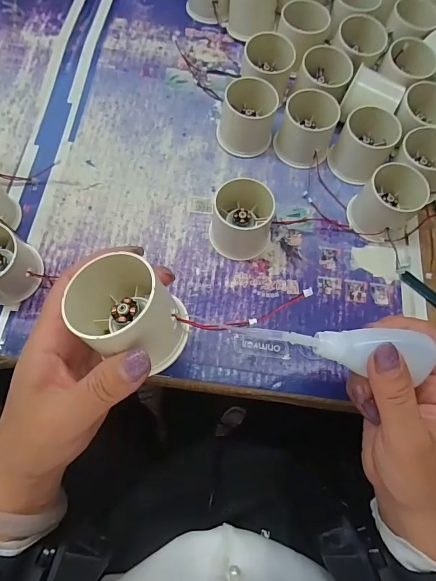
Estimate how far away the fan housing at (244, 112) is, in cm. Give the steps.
Opposite edges: (256, 77), (239, 157)
Actual size ≈ 8.2 cm
Size in pixels = √((256 - 239)² + (157 - 77)²) = 82 px
Focal length ≈ 390 px
Distance from the camera = focal length × actual size / size in pixels = 390 × 8.2 / 82 = 39.0 cm
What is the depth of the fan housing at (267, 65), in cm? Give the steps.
Opposite edges: (256, 34), (281, 103)
Actual size ≈ 7.7 cm
Size in pixels = √((281 - 256)² + (103 - 34)²) = 73 px
Distance from the camera = focal length × actual size / size in pixels = 390 × 7.7 / 73 = 41.1 cm
